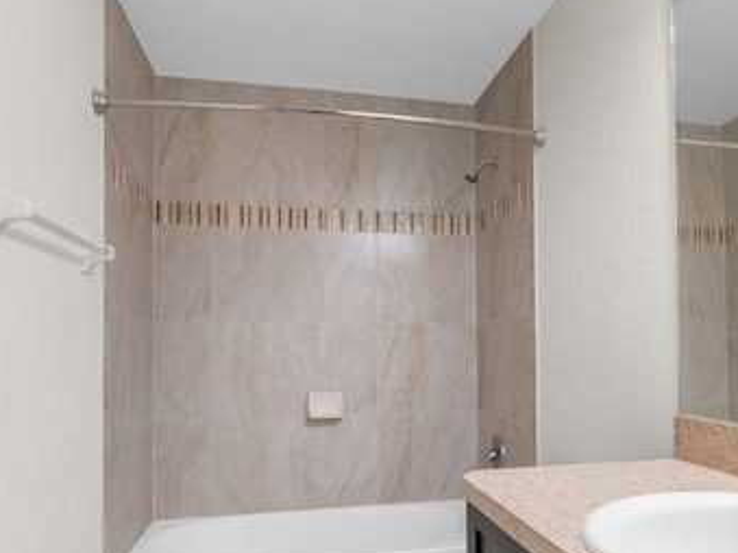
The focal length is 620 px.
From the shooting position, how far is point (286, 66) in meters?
2.77

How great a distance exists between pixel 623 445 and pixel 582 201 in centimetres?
75

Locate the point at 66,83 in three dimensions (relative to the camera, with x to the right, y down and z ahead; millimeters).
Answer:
(-776, -493, 1796)

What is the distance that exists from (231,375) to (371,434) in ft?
2.24

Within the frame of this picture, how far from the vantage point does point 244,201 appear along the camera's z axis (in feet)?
9.58

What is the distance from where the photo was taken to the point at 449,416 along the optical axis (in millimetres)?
2927

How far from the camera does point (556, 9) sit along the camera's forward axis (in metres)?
2.13

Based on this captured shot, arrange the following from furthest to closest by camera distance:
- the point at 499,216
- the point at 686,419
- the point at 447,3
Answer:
the point at 499,216, the point at 447,3, the point at 686,419

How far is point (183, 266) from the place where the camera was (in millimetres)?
2851

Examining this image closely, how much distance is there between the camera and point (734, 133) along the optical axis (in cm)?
126

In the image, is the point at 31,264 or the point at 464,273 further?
the point at 464,273

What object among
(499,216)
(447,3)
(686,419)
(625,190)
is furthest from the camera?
(499,216)

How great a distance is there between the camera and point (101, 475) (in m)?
1.94

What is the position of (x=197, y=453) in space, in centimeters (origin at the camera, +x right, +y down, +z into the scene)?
(-73, 78, 274)

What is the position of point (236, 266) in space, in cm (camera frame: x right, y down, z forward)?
(-57, -3, 288)

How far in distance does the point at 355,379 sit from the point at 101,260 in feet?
4.53

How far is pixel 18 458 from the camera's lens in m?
1.40

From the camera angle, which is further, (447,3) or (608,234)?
(447,3)

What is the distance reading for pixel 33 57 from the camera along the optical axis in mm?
1595

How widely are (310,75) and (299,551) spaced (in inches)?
82.2

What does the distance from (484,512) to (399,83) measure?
2.25m

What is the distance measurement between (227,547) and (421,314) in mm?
1330
